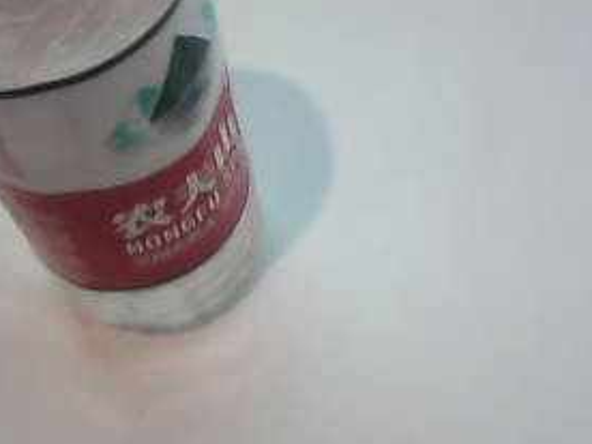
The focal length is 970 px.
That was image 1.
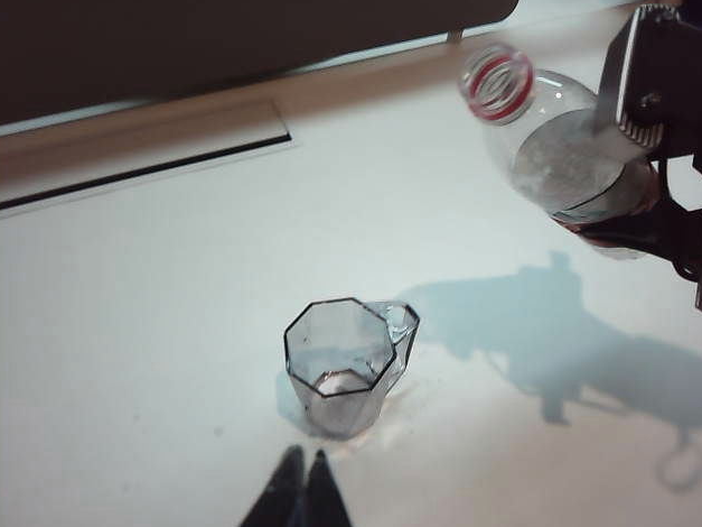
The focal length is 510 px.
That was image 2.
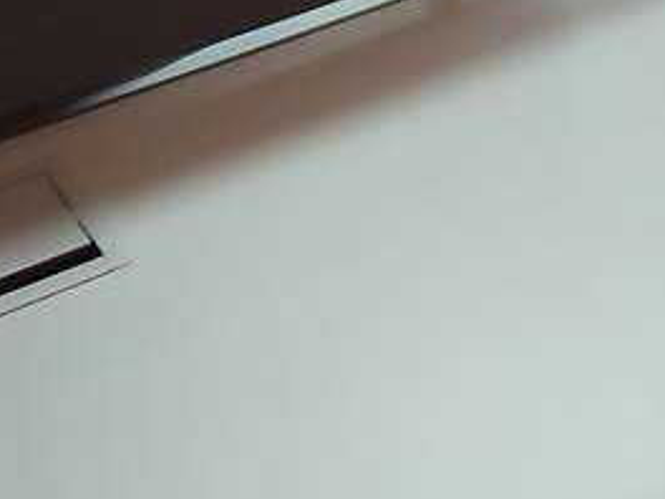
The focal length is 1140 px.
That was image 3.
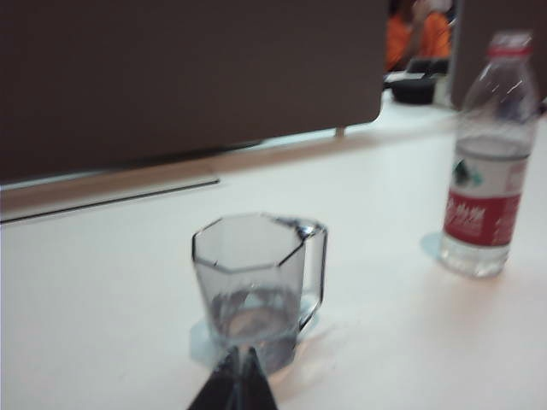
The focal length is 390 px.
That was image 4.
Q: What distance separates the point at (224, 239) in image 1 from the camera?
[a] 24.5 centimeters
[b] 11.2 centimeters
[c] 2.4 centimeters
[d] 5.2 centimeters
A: [a] 24.5 centimeters
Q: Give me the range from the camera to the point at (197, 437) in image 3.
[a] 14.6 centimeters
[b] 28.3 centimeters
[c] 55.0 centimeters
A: [c] 55.0 centimeters
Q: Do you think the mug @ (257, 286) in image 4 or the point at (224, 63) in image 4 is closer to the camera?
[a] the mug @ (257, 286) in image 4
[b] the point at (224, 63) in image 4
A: [a] the mug @ (257, 286) in image 4
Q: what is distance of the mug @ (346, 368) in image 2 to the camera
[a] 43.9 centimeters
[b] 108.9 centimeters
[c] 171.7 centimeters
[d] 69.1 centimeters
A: [a] 43.9 centimeters
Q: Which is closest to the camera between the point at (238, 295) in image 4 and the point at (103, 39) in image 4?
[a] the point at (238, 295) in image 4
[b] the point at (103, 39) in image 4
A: [a] the point at (238, 295) in image 4
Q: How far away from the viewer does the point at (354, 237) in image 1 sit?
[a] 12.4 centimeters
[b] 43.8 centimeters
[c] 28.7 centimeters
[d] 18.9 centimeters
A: [c] 28.7 centimeters
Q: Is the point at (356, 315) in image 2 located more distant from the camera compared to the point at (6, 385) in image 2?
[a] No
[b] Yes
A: [a] No
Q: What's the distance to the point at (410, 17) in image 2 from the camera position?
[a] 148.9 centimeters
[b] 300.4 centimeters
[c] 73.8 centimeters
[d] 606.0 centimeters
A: [c] 73.8 centimeters
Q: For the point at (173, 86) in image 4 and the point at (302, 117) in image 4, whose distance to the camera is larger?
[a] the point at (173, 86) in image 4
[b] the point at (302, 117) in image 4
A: [b] the point at (302, 117) in image 4
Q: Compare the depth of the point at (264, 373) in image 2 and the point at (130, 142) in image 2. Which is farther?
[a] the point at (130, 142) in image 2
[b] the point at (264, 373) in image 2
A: [a] the point at (130, 142) in image 2
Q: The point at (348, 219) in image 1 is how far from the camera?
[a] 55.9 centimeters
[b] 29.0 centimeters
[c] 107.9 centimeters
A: [b] 29.0 centimeters
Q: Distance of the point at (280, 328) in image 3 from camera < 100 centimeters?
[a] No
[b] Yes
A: [b] Yes
